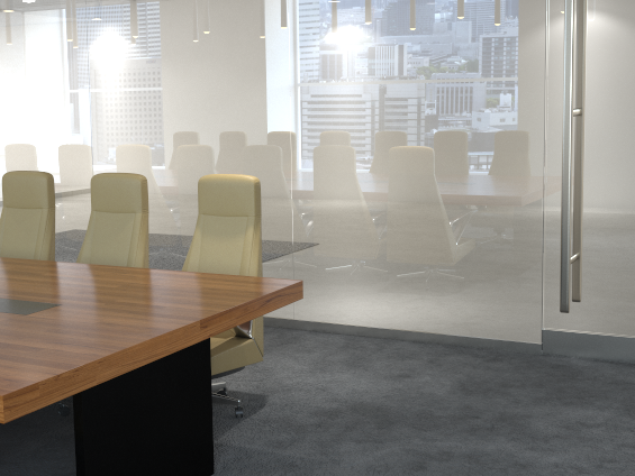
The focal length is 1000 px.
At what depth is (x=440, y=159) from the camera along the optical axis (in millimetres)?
7411

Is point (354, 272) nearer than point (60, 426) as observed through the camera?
No

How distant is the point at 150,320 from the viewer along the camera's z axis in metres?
4.48

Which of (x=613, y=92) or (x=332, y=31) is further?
(x=332, y=31)

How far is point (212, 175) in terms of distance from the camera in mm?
6305

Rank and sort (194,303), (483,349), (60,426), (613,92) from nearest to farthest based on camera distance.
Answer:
(194,303) → (60,426) → (613,92) → (483,349)

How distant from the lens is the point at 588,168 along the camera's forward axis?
700 cm

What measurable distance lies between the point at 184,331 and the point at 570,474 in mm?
2088

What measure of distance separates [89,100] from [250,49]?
1690 millimetres

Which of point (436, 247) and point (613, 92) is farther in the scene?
point (436, 247)

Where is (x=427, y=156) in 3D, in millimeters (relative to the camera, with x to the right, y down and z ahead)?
(816, -607, 7451)

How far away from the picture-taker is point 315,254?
26.1 ft

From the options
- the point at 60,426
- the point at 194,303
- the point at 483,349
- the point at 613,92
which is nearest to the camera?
the point at 194,303

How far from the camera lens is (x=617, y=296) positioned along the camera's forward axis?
7.03 meters

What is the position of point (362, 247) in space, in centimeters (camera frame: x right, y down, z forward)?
(35, 7, 778)

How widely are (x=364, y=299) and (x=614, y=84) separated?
2.44 meters

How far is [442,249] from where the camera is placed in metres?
7.50

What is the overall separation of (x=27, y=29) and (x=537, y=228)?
4912 millimetres

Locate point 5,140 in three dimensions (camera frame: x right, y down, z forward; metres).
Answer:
(-2.94, -0.92, 9.23)

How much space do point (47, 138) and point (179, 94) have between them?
150cm

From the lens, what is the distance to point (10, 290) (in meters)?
5.23

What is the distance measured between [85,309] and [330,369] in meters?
2.56

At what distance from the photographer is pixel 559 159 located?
23.2 ft
